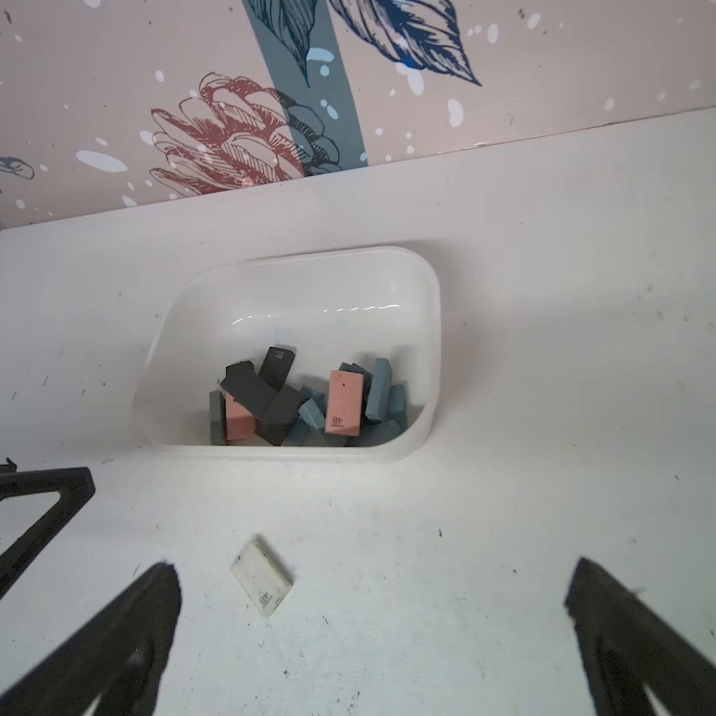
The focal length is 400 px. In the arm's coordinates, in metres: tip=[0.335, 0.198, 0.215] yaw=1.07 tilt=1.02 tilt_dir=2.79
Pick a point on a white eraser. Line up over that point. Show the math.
White eraser: pixel (268, 585)
Going straight down, the gripper lands at: (445, 602)
Offset right in the image ≈ -0.125 m
Offset up in the image ≈ 0.009 m
Image right, in the arm's axes = (cos(yaw), sin(yaw)) = (cos(1.07), sin(1.07)) = (0.480, 0.877)
Image up, in the arm's axes = (-sin(yaw), cos(yaw)) = (-0.877, 0.480)
Move = offset right × image right + offset up × image up = -0.125 × (0.480, 0.877) + 0.009 × (-0.877, 0.480) = (-0.068, -0.105) m
New position = tip + move = (0.335, 0.198) + (-0.068, -0.105) = (0.267, 0.093) m
Length of the move = √((-0.068)² + (-0.105)²) = 0.125 m
Lined up to begin with (within 0.02 m)? 0.125 ≥ 0.02, so no
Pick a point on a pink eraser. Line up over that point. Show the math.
Pink eraser: pixel (343, 411)
Going straight down, the gripper lands at: (445, 602)
Offset right in the image ≈ -0.062 m
Offset up in the image ≈ 0.114 m
Image right, in the arm's axes = (cos(yaw), sin(yaw)) = (cos(1.07), sin(1.07)) = (0.480, 0.877)
Image up, in the arm's axes = (-sin(yaw), cos(yaw)) = (-0.877, 0.480)
Move = offset right × image right + offset up × image up = -0.062 × (0.480, 0.877) + 0.114 × (-0.877, 0.480) = (-0.130, 0.000) m
New position = tip + move = (0.335, 0.198) + (-0.130, 0.000) = (0.205, 0.198) m
Length of the move = √((-0.130)² + 0.000²) = 0.130 m
Lined up to begin with (within 0.02 m)? 0.130 ≥ 0.02, so no
